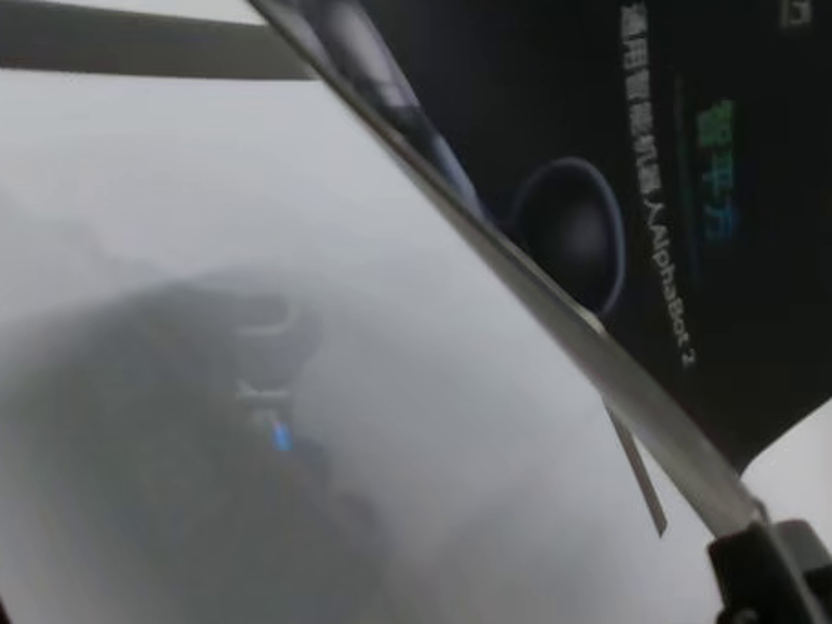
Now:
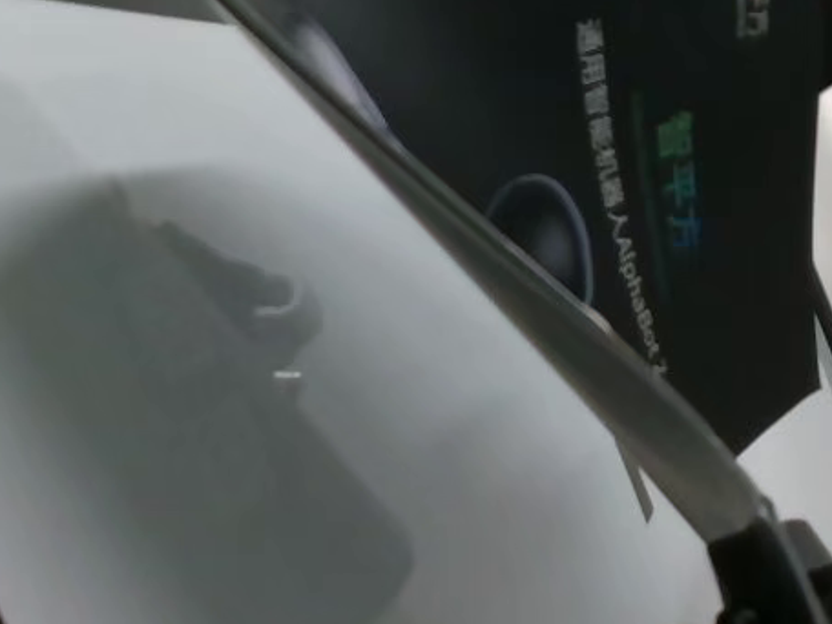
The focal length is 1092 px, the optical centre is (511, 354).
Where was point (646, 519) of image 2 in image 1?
[660, 533]
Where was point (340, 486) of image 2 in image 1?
[334, 501]
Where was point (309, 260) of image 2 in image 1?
[306, 282]
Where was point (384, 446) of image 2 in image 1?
[381, 461]
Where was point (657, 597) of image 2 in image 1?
[668, 604]
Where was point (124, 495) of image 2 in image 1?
[116, 515]
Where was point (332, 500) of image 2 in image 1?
[327, 516]
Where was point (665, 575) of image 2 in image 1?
[677, 582]
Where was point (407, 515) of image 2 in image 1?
[404, 528]
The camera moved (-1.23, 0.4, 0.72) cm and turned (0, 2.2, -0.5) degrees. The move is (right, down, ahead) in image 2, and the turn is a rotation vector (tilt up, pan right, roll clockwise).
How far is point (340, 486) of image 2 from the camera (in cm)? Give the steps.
Same point in image 1: (334, 501)
Lens distortion: small
With the camera's turn undone = (334, 501) rotated by (0, -2.2, 0.5) degrees = (289, 500)
Shift in x = 289 - 340 = -51 px
Pixels from centre = 289 - 511 = -222 px
Depth = (focal length · move right - pixels from centre · move ahead) / shift = (1092 · (-1.23) - (-222) · 0.72) / (-51) = (-1343.16 - (-159.84)) / (-51) = -1183.32 / (-51) = 23.2 cm
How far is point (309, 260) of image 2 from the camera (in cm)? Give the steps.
Same point in image 1: (306, 282)
Lens distortion: small
With the camera's turn undone = (306, 282) rotated by (0, -2.2, 0.5) degrees = (263, 279)
Shift in x = 263 - 309 = -46 px
Pixels from centre = 263 - 511 = -248 px
Depth = (focal length · move right - pixels from centre · move ahead) / shift = (1092 · (-1.23) - (-248) · 0.72) / (-46) = (-1343.16 - (-178.56)) / (-46) = -1164.6 / (-46) = 25.3 cm
